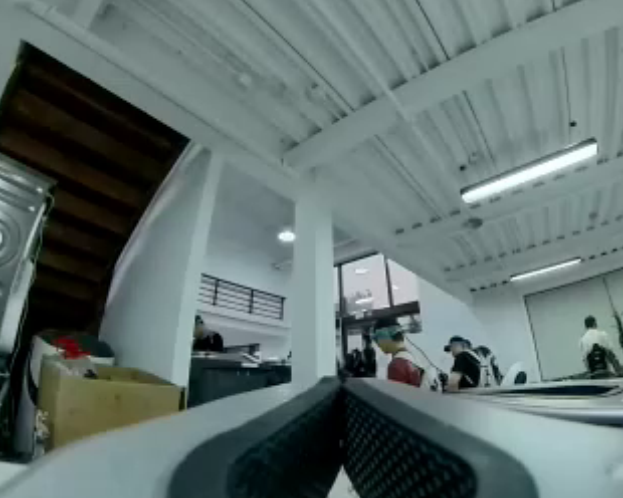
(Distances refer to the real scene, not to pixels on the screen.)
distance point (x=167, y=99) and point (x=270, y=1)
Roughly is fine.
approx. 0.8 m
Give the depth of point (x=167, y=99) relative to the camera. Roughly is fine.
approx. 1.6 m
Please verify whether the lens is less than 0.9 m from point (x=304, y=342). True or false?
false
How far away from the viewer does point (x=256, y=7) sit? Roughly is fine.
approx. 1.3 m
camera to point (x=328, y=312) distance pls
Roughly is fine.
approx. 2.1 m
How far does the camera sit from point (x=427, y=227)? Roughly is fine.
approx. 3.4 m
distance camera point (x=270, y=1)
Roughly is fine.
approx. 1.3 m
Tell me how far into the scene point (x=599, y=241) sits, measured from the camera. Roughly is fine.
approx. 3.3 m
